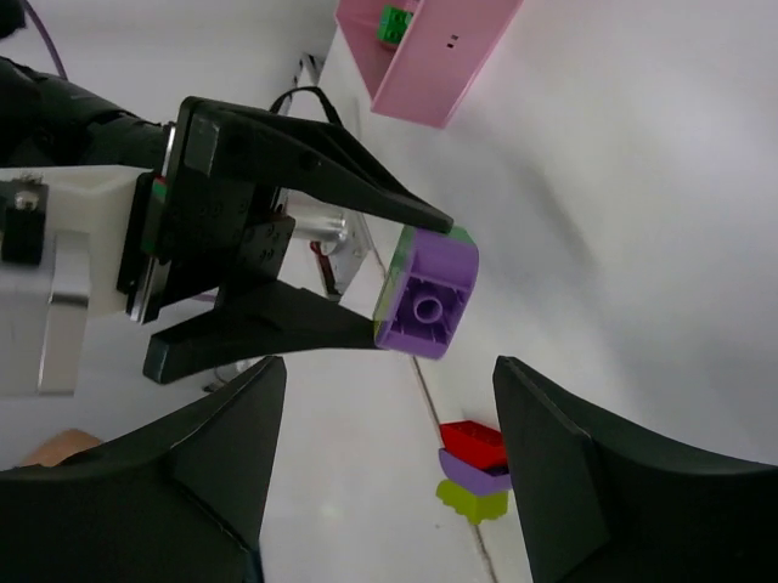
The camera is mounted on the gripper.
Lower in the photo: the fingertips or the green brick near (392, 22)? the fingertips
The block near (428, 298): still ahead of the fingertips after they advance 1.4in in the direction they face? yes
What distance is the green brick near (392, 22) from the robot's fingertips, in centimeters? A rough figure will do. 43cm
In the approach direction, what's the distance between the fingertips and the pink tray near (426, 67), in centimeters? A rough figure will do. 31cm
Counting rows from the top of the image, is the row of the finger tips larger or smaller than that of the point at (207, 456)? smaller
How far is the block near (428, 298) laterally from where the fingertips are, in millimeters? right by 17mm
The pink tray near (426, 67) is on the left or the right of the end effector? right
